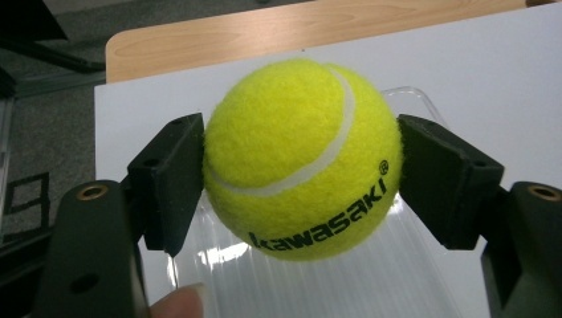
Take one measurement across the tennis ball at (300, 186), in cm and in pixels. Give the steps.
Physical size: about 5.4 cm
Opposite edges: (295, 260), (310, 61)
Size in the image = sqrt((310 - 295)^2 + (260 - 61)^2) = 200 px
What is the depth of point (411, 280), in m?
0.190
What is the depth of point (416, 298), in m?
0.184
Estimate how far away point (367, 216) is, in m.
0.071
